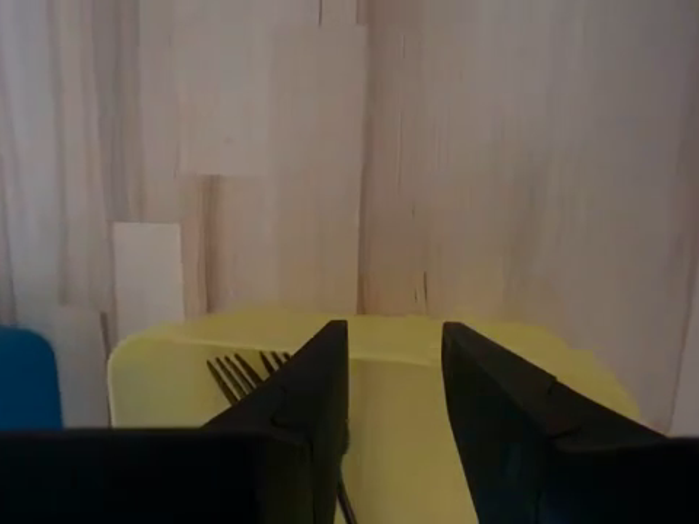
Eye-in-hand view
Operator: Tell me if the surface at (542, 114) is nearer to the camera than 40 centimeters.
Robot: yes
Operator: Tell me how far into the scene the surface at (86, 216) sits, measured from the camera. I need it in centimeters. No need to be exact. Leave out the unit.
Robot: 26
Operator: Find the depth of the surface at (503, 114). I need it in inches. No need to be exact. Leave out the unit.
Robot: 8
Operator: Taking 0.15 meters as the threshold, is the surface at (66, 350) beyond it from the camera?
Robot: yes
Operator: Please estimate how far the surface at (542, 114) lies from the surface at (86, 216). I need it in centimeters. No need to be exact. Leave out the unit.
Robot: 23
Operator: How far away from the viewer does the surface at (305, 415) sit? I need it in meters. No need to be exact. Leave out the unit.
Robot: 0.06
